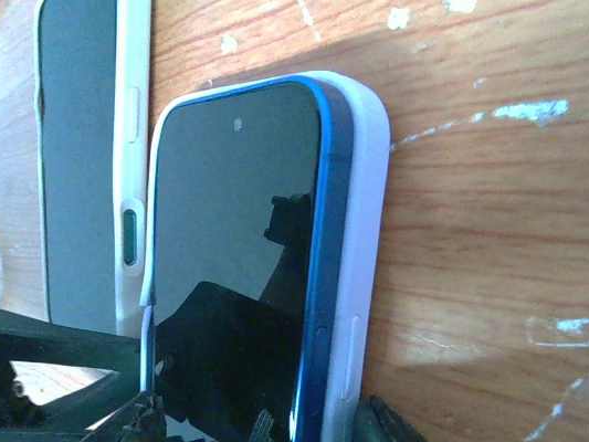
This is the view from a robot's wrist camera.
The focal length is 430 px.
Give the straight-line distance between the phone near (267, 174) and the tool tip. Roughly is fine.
roughly 5 centimeters

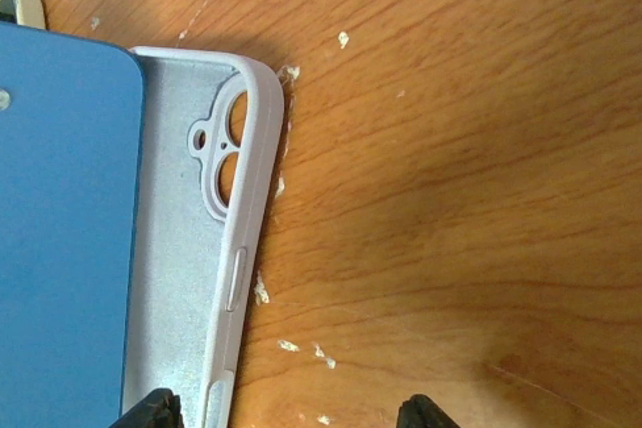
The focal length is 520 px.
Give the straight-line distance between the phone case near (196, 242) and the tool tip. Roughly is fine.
roughly 8 centimeters

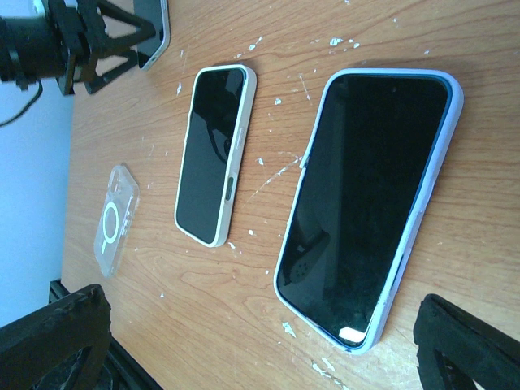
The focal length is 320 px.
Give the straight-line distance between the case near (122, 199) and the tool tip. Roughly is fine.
roughly 37 centimeters

